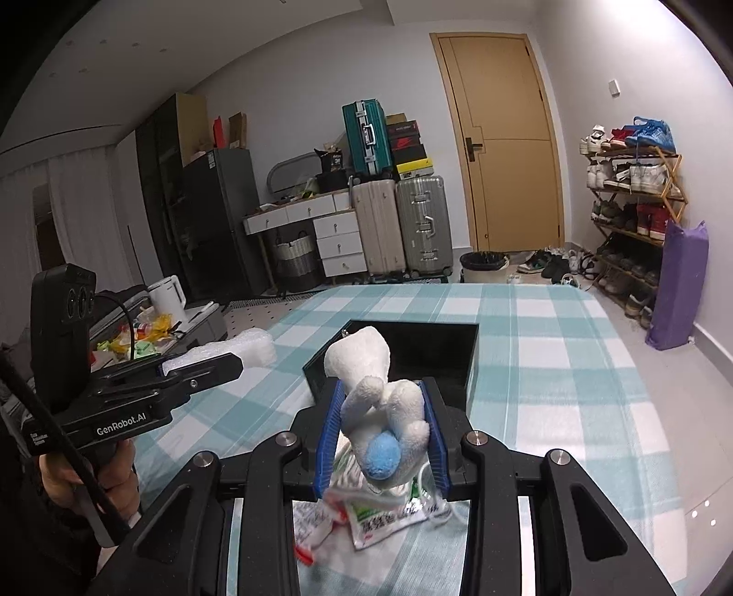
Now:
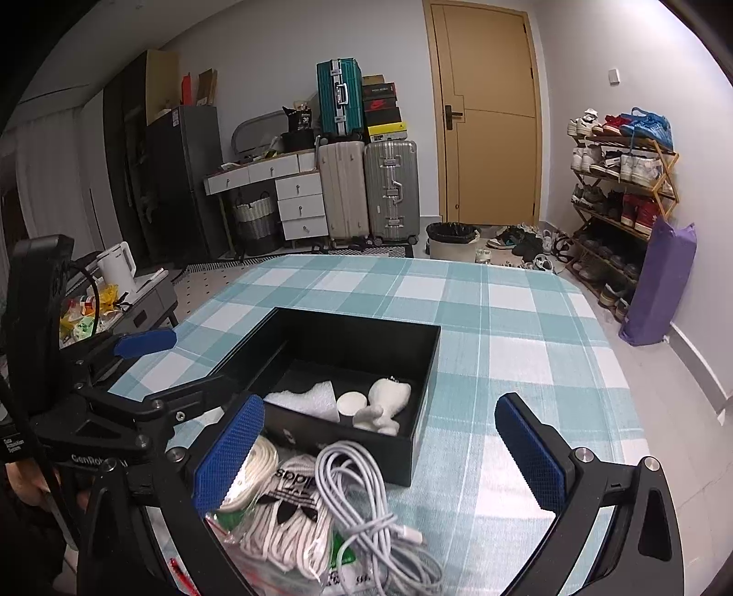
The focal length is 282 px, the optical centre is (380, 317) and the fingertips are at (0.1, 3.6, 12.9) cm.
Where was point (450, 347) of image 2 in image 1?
[487, 348]
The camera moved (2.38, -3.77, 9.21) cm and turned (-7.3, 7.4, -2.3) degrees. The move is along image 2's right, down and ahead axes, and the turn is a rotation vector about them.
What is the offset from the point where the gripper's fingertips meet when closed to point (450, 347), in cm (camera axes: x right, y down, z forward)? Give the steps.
Match in image 1: (487, 348)
Lens distortion: small
With the camera's turn undone = (487, 348) rotated by (7.3, -7.4, 2.3) degrees = (446, 315)
Parallax in y = 315 − 347 = -32 px
Pixels from centre = 315 − 317 = -2 px
Depth = (focal length × move down − pixels from centre × move ahead) ÷ parallax = (282 × (-3.77) − (-2) × 9.21) ÷ (-32) = (-1063.14 − (-18.42)) ÷ (-32) = -1044.72 ÷ (-32) = 32.6 cm
Right of the camera ≈ 8.2 cm
Down from the camera ≈ 3.6 cm
Offset = (right, down, depth) − fingertips = (8.2, 3.6, 32.6) − (0.1, 3.6, 12.9) = (8.1, 0.0, 19.7) cm
Between the fingers? no
